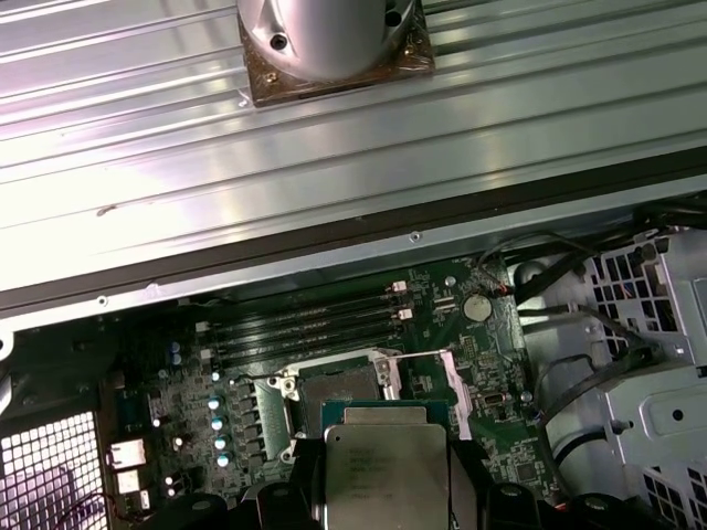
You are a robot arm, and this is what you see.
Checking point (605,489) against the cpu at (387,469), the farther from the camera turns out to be point (605,489).
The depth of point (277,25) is 33.5 cm.
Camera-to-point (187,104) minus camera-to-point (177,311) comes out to 5.1 cm.
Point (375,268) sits 31.8 cm from the camera.
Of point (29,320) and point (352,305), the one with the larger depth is point (352,305).
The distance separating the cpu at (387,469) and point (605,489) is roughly 27.0 cm.
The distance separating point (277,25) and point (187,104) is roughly 10.9 cm.
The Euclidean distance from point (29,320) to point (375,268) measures 20.5 cm.
